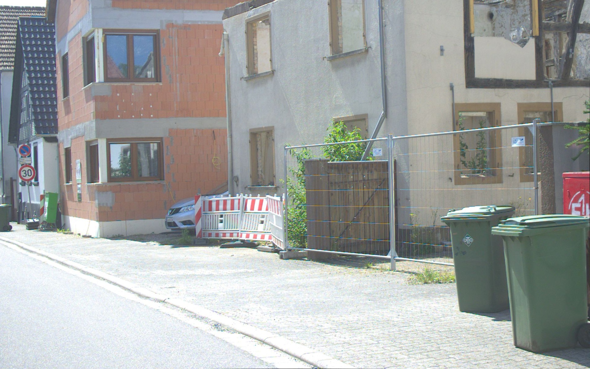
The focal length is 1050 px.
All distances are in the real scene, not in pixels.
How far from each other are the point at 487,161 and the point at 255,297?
792 centimetres

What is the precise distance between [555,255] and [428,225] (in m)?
10.1

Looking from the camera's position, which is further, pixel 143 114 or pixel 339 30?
pixel 143 114

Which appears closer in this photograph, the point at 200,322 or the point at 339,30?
the point at 200,322

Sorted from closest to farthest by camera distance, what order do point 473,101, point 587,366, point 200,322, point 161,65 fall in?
point 587,366
point 200,322
point 473,101
point 161,65

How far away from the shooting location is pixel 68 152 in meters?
36.9

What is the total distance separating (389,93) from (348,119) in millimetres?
1661

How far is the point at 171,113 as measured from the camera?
2937cm

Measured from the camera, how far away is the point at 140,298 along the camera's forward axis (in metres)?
14.5

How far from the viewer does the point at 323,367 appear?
864cm

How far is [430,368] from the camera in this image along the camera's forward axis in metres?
8.16

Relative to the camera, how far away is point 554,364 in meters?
8.08

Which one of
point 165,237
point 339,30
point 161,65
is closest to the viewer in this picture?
point 339,30

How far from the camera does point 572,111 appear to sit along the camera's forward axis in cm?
1985

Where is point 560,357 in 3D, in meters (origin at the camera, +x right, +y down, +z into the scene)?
(2.09, 1.37, 8.22)

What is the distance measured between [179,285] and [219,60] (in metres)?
14.7

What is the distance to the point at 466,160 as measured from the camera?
62.0 ft

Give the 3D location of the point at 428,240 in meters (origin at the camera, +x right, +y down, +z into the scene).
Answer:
(2.35, 1.02, 18.30)

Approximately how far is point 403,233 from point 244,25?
843cm

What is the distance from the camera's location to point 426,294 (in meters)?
12.8

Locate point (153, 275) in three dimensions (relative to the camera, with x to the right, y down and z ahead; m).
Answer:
(-2.31, 1.56, 17.50)

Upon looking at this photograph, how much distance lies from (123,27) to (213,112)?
3.42 metres

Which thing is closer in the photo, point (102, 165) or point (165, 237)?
point (165, 237)
